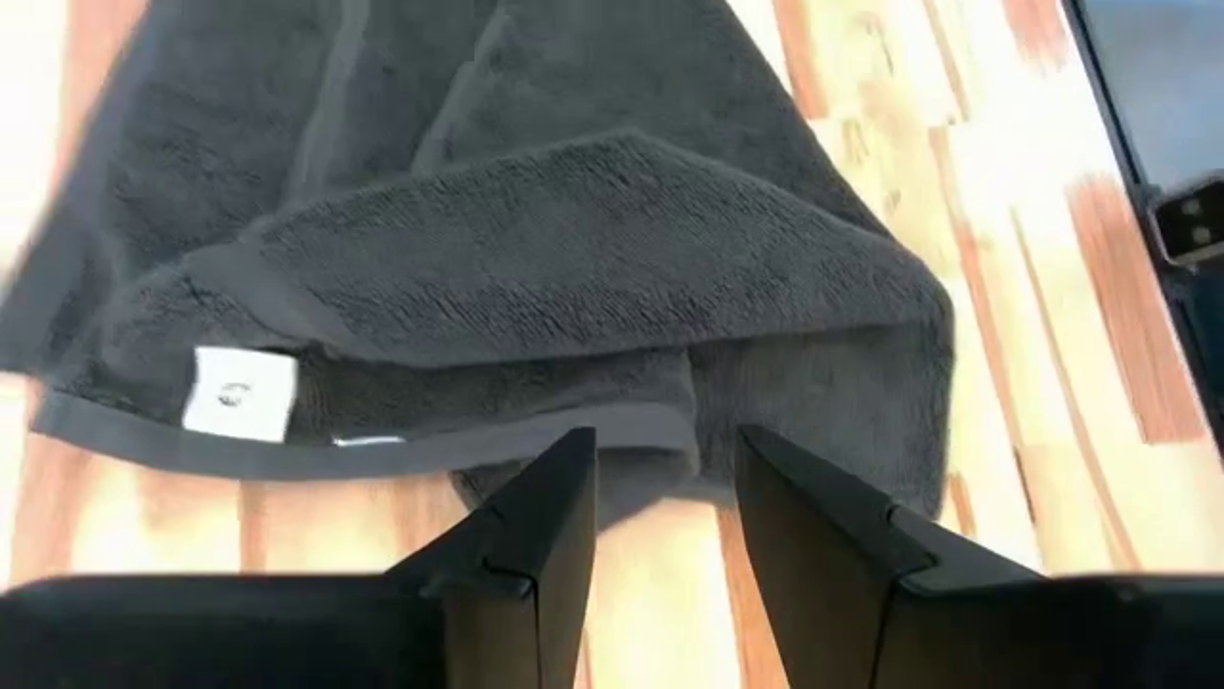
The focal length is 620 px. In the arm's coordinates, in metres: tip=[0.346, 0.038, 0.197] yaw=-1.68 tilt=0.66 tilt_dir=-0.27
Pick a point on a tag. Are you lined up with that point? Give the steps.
Tag: pixel (241, 391)
Spot straight below the gripper: (588, 516)
Error right in the image ≈ -0.163 m
Error up in the image ≈ 0.054 m
Image right, in the arm's axes = (cos(yaw), sin(yaw)) = (cos(-1.68), sin(-1.68)) = (-0.109, -0.994)
Image up, in the arm's axes = (-sin(yaw), cos(yaw)) = (0.994, -0.109)
Move = error right * image right + error up * image up = -0.163 * (-0.109, -0.994) + 0.054 * (0.994, -0.109) = (0.071, 0.156) m
Target = tip + move = (0.346, 0.038) + (0.071, 0.156) = (0.417, 0.194) m
Length of the move = sqrt(0.071^2 + 0.156^2) = 0.171 m
Lined up (within 0.02 m)? 0.171 >= 0.02, so no
